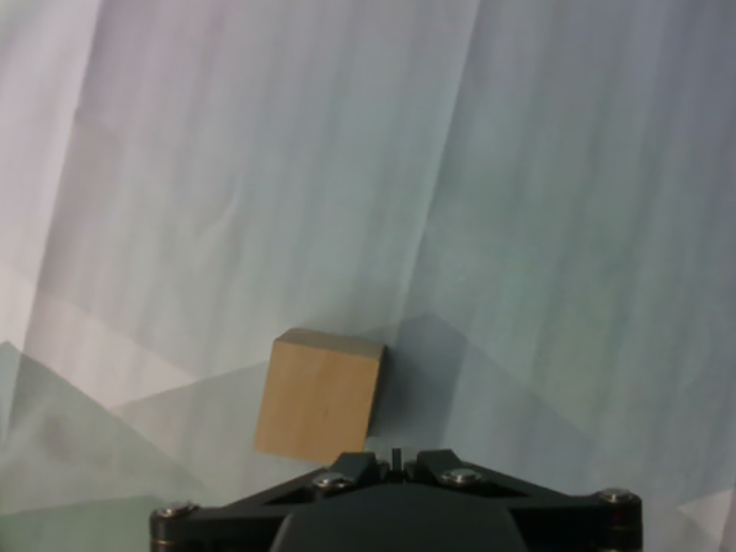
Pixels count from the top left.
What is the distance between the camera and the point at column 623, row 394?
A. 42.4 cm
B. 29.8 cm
A
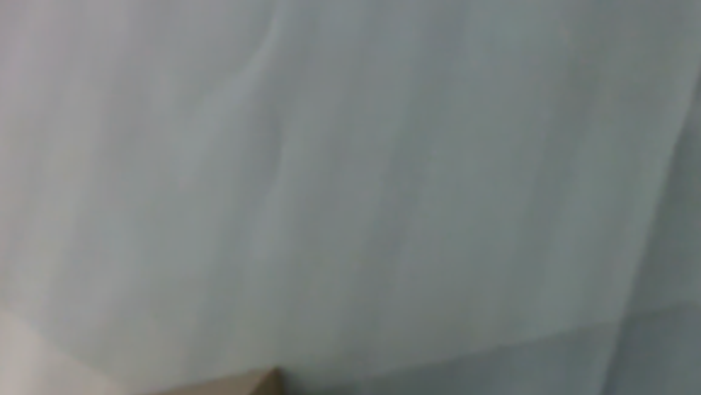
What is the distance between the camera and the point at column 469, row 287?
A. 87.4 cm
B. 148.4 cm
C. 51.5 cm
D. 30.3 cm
D
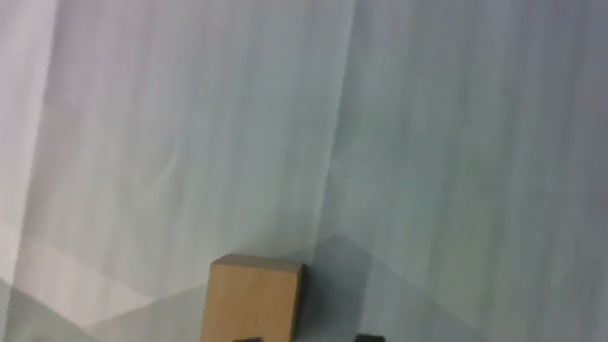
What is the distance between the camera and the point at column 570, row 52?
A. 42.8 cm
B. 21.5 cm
A
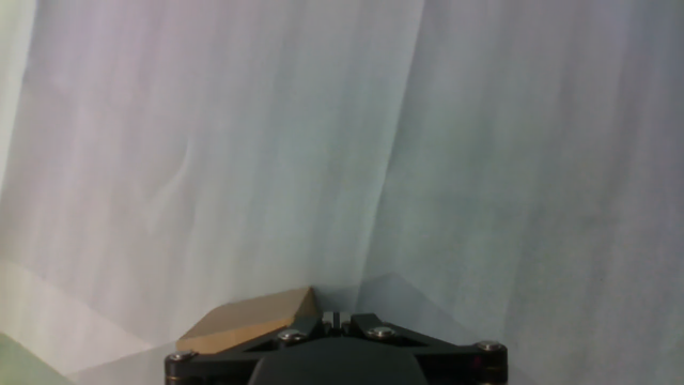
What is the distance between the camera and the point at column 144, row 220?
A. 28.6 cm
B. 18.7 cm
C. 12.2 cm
A
